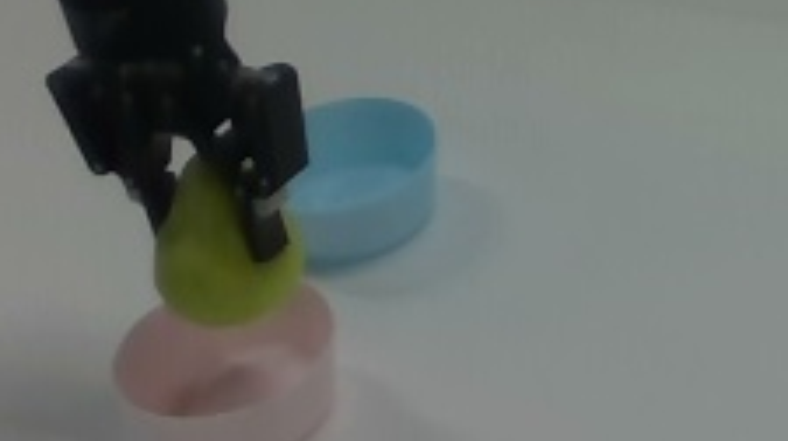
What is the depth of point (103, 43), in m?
1.003
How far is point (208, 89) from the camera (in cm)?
102.4
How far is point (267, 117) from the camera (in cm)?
101.5
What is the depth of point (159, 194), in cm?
109.2
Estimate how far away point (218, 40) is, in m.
1.025
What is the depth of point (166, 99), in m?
1.029
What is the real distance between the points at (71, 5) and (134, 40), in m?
0.035
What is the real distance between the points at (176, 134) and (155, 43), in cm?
6.6
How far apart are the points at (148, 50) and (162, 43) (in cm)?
0.7
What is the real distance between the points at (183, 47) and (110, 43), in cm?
3.4
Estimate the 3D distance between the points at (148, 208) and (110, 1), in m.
0.141
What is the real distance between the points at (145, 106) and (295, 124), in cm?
7.9
